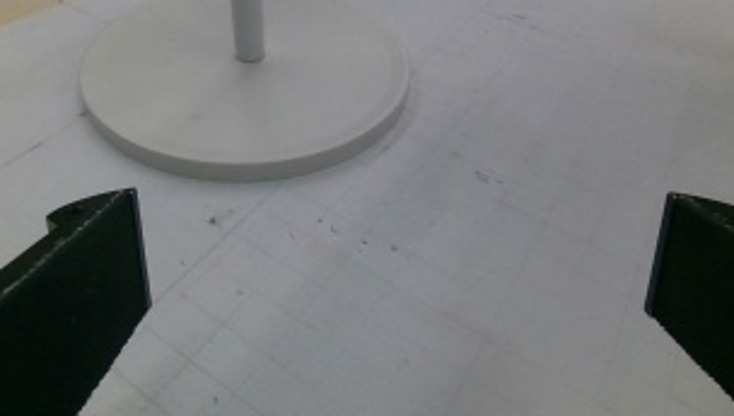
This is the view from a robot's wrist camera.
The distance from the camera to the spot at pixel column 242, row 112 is 0.299 m.
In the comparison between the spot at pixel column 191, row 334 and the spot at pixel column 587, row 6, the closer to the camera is the spot at pixel column 191, row 334.
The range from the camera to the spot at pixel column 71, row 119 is 0.298 m.
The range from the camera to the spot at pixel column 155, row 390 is 0.201 m.
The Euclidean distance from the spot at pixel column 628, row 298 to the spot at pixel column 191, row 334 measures 0.200 m.
